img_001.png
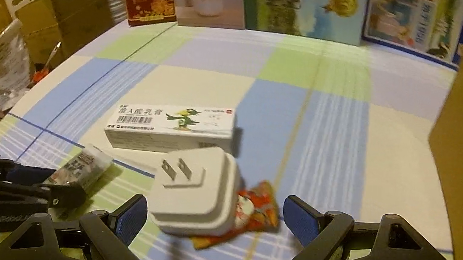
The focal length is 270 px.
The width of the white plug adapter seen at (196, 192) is 65 mm.
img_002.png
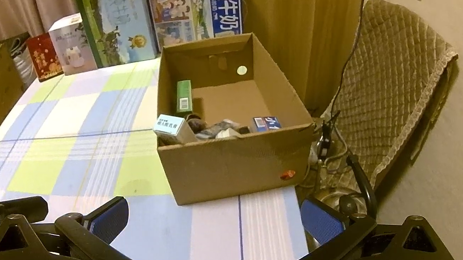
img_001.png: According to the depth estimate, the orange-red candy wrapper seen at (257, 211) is 183 mm from the camera.
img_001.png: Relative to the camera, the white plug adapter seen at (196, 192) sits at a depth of 175 mm.
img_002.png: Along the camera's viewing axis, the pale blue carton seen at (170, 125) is 329 mm out.
